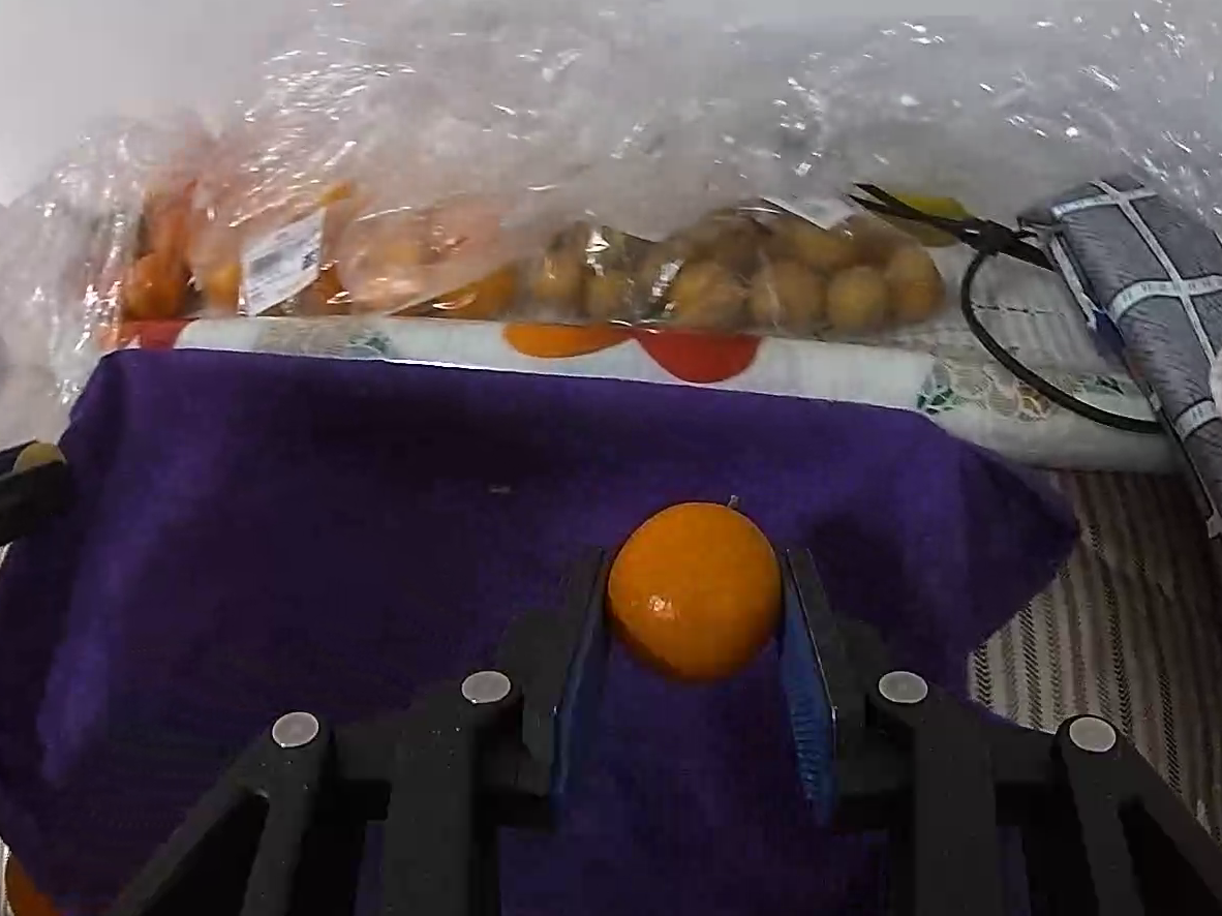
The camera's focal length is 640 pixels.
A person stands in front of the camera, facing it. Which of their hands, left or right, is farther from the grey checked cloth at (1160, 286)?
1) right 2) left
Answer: 1
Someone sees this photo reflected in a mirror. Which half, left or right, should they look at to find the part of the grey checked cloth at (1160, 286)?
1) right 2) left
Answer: 2
